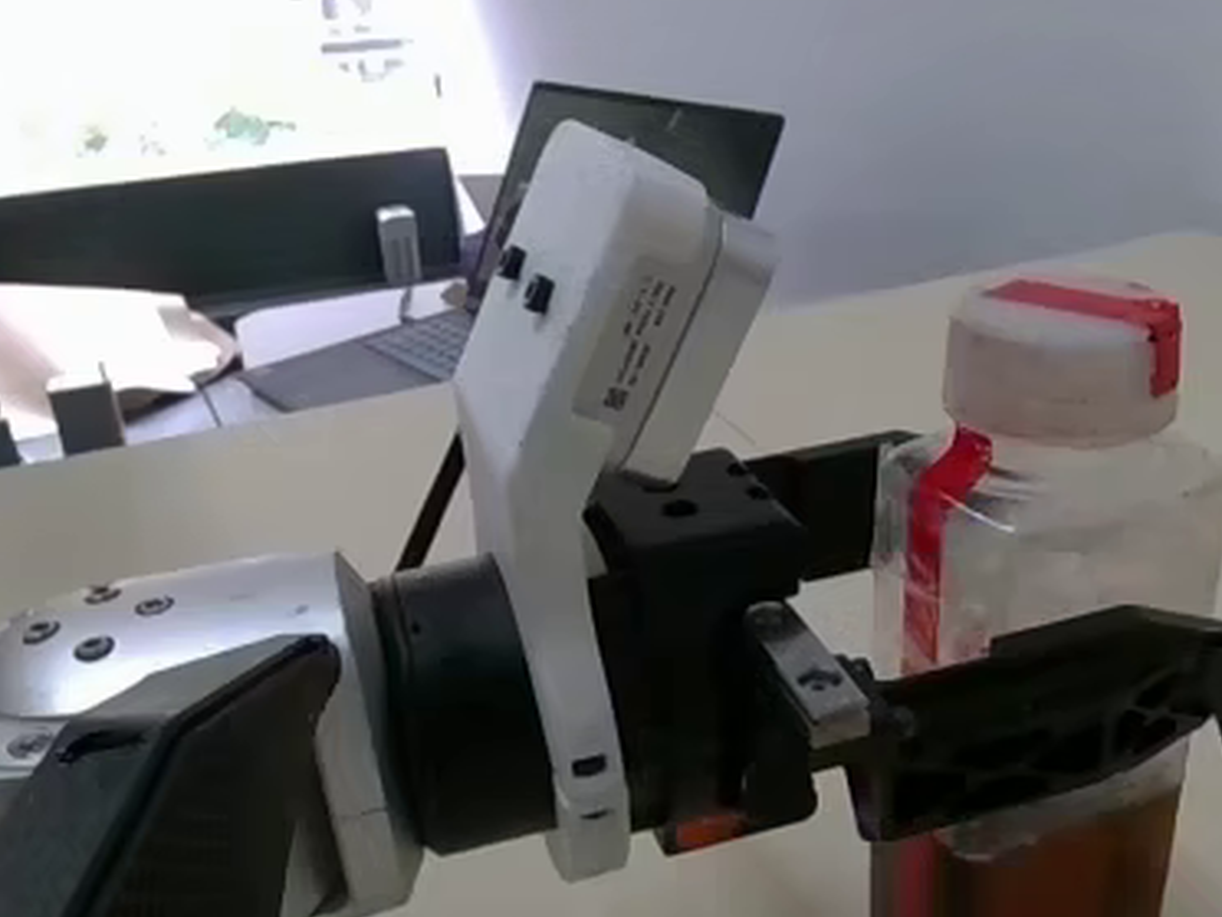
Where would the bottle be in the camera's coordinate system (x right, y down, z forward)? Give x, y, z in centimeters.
(7.4, -0.9, 22.6)
